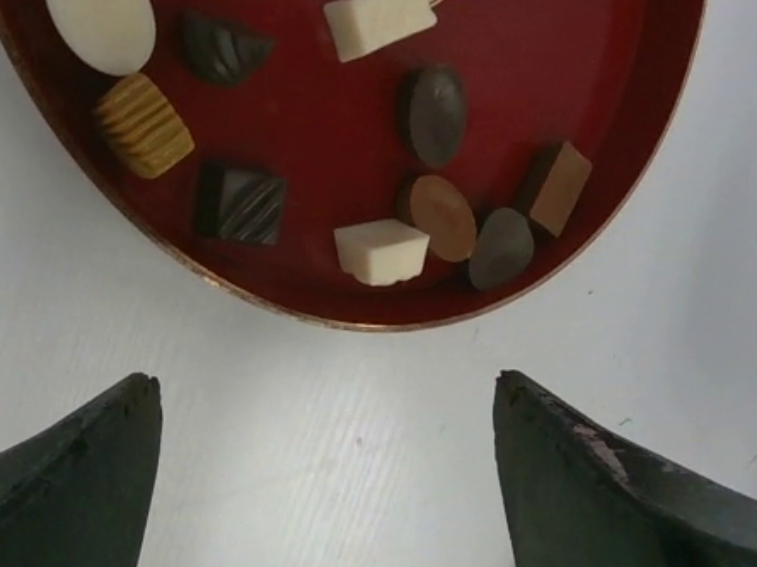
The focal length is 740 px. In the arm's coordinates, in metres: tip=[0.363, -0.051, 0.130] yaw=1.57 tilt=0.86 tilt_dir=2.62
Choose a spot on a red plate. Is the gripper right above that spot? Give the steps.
Red plate: pixel (565, 41)
Spot straight below the gripper: (154, 298)
Gap right in the image ≈ 0.182 m
Gap up in the image ≈ 0.096 m
Image right, in the arm's axes = (cos(yaw), sin(yaw)) = (cos(1.57), sin(1.57)) = (0.001, 1.000)
Image up, in the arm's axes = (-sin(yaw), cos(yaw)) = (-1.000, 0.001)
Move = gap right * image right + gap up * image up = 0.182 * (0.001, 1.000) + 0.096 * (-1.000, 0.001) = (-0.096, 0.182) m
New position = tip + move = (0.363, -0.051) + (-0.096, 0.182) = (0.267, 0.131) m
Distance to move = sqrt((-0.096)^2 + 0.182^2) = 0.206 m
Lined up (within 0.02 m)? 0.206 >= 0.02, so no
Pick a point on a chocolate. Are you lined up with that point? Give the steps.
Chocolate: pixel (229, 50)
Spot straight below the gripper: (154, 298)
Gap right in the image ≈ 0.018 m
Gap up in the image ≈ 0.078 m
Image right, in the arm's axes = (cos(yaw), sin(yaw)) = (cos(1.57), sin(1.57)) = (0.001, 1.000)
Image up, in the arm's axes = (-sin(yaw), cos(yaw)) = (-1.000, 0.001)
Move = gap right * image right + gap up * image up = 0.018 * (0.001, 1.000) + 0.078 * (-1.000, 0.001) = (-0.078, 0.018) m
New position = tip + move = (0.363, -0.051) + (-0.078, 0.018) = (0.285, -0.033) m
Distance to move = sqrt((-0.078)^2 + 0.018^2) = 0.080 m
Lined up (within 0.02 m)? 0.080 >= 0.02, so no
